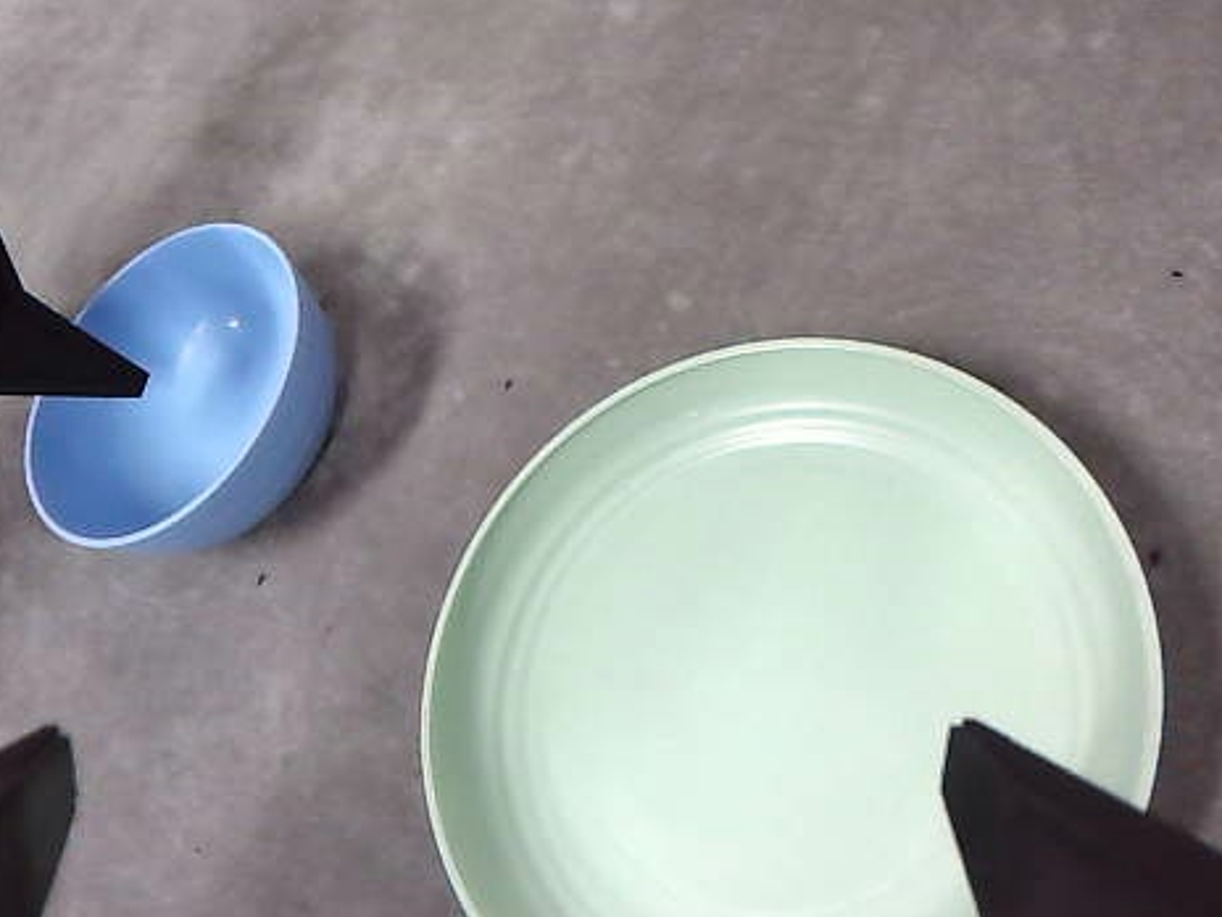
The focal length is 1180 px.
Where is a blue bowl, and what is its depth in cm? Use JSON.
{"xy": [175, 467], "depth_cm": 48.7}
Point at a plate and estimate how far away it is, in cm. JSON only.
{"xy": [794, 557], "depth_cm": 34.5}
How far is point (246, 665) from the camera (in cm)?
43.7
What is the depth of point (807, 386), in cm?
34.8
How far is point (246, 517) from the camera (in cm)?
42.3
